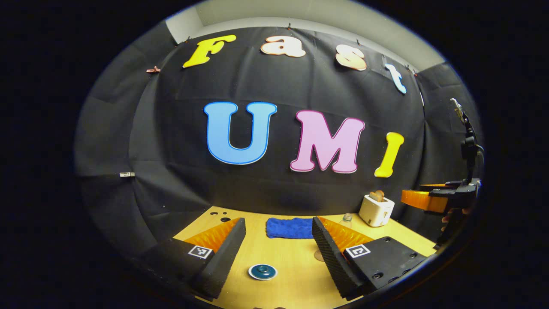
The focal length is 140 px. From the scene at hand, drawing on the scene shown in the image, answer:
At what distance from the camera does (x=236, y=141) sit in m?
0.62

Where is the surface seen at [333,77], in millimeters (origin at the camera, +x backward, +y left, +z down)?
(-560, -310, -476)

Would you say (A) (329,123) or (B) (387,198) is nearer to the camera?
(A) (329,123)

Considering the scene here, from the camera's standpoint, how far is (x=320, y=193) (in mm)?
673

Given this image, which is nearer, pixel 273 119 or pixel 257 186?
pixel 273 119

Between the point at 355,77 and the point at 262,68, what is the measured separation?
0.52m

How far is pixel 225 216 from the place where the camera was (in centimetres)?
66.1

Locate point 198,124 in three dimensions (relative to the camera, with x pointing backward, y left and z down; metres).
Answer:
(-0.604, 0.389, -0.191)

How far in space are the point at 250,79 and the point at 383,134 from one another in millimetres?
800

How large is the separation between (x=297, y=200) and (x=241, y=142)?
17.30 inches

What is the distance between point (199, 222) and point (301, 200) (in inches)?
21.60

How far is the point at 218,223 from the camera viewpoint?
0.57 meters

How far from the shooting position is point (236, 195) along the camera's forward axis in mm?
684

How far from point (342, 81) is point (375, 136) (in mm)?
382

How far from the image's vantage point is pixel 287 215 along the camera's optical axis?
70.4cm

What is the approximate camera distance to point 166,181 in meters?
0.61

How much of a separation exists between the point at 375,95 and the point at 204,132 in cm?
98.2

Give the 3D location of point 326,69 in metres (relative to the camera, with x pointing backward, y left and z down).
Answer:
(-0.553, -0.276, -0.536)

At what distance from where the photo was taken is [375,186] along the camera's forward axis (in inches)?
26.12

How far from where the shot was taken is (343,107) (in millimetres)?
586

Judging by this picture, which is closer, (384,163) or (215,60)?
(215,60)
